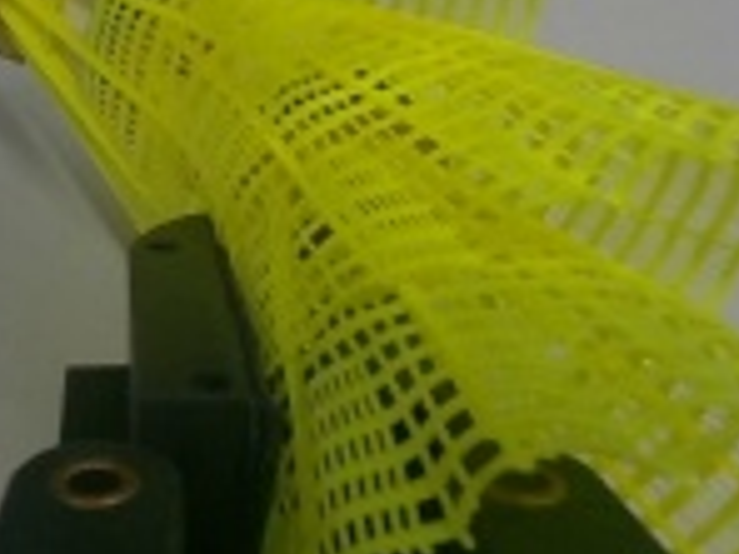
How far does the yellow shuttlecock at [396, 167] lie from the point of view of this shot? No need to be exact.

Approx. 10 cm

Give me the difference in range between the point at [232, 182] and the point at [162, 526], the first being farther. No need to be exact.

Approx. 3 cm

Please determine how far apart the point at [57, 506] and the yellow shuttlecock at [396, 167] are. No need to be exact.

Approx. 4 cm

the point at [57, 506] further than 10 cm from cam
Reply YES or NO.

NO

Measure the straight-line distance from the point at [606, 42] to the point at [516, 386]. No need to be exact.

Approx. 15 cm

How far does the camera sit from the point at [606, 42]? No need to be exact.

Approx. 22 cm

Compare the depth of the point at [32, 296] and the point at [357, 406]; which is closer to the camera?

The point at [357, 406]

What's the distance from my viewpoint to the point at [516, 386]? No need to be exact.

Approx. 8 cm

